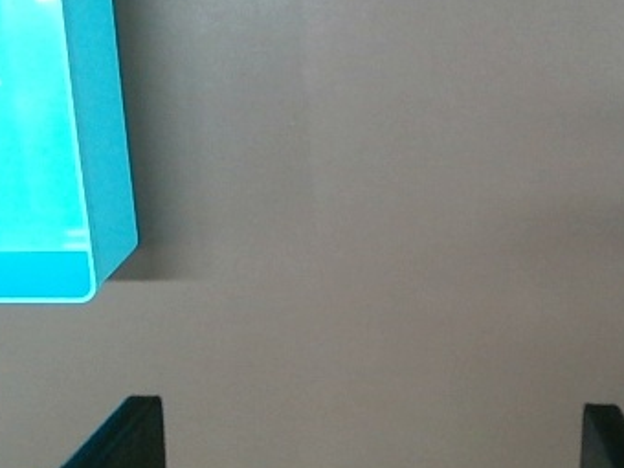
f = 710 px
Operator: Let me know the depth of the teal bin at x=103, y=96. Answer in millimetres. Digits only.
Robot: 584
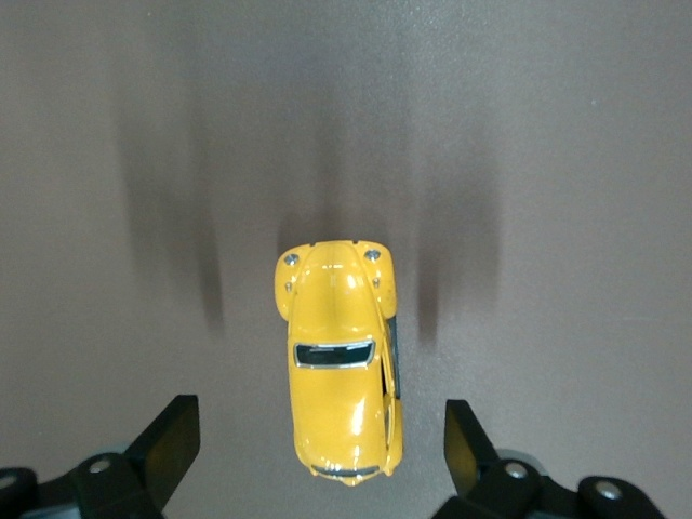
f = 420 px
Operator: Let me know the depth of point x=65, y=287. Answer in millimetres. Digits only.
Robot: 193
